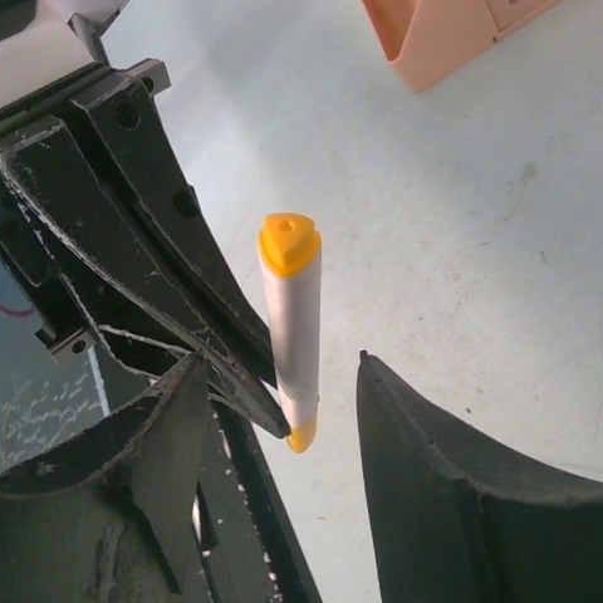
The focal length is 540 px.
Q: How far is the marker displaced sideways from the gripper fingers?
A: 0.2 cm to the right.
